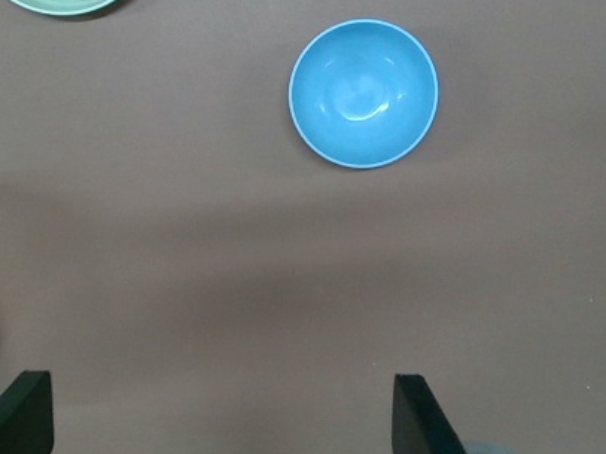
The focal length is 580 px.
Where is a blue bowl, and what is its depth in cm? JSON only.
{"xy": [365, 87], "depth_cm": 56.0}
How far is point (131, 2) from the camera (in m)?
0.566
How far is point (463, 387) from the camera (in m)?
0.616
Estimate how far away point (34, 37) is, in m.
0.574
